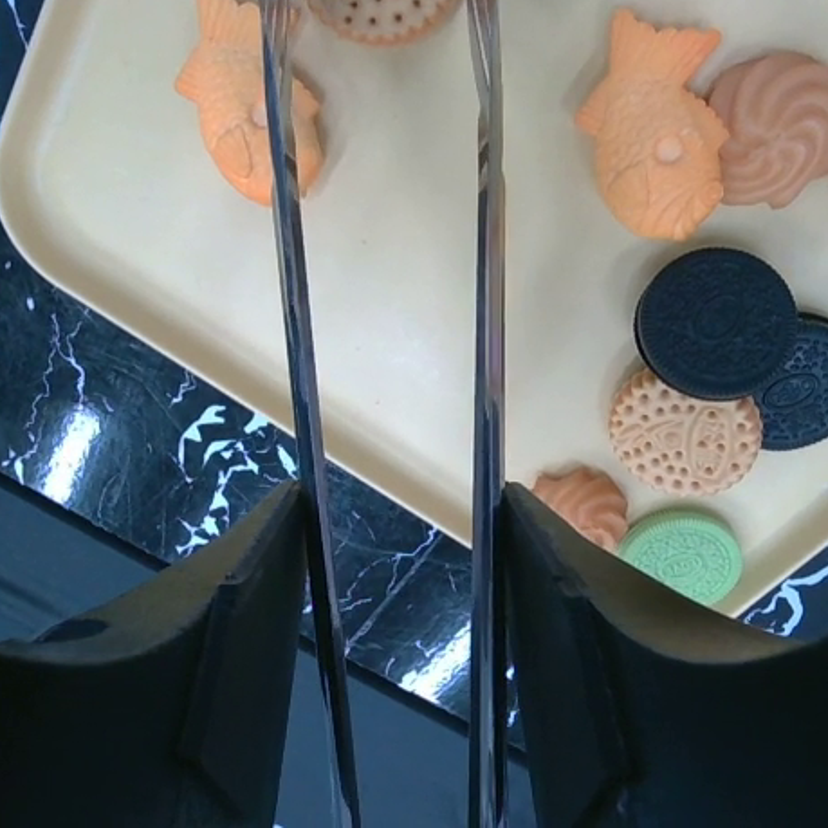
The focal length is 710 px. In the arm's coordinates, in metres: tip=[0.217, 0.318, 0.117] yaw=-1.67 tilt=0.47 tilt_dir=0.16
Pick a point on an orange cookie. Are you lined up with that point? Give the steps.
Orange cookie: at (684, 444)
Spot straight below the gripper: (442, 337)
Offset right in the picture: about 0.081 m
Offset up in the picture: about -0.028 m
Picture right, in the arm's axes = (cos(yaw), sin(yaw)) = (cos(-1.67), sin(-1.67)) = (-0.099, -0.995)
Picture up, in the arm's axes = (-sin(yaw), cos(yaw)) = (0.995, -0.099)
Move = offset right * picture right + offset up * picture up = 0.081 * (-0.099, -0.995) + (-0.028) * (0.995, -0.099) = (-0.036, -0.078) m
Target = tip + move = (0.217, 0.318) + (-0.036, -0.078) = (0.181, 0.240) m
Distance to move = sqrt((-0.036)^2 + (-0.078)^2) = 0.086 m
Lined up (within 0.02 m)? 0.086 >= 0.02, so no
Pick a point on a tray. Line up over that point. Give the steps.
Tray: at (116, 204)
Spot straight below the gripper: (442, 337)
Offset right in the picture: about -0.110 m
Offset up in the picture: about 0.044 m
Picture right, in the arm's axes = (cos(yaw), sin(yaw)) = (cos(-1.67), sin(-1.67)) = (-0.099, -0.995)
Picture up, in the arm's axes = (-sin(yaw), cos(yaw)) = (0.995, -0.099)
Move = offset right * picture right + offset up * picture up = -0.110 * (-0.099, -0.995) + 0.044 * (0.995, -0.099) = (0.055, 0.105) m
Target = tip + move = (0.217, 0.318) + (0.055, 0.105) = (0.272, 0.423) m
Distance to move = sqrt(0.055^2 + 0.105^2) = 0.119 m
Already lined up (within 0.02 m)? 0.119 >= 0.02, so no
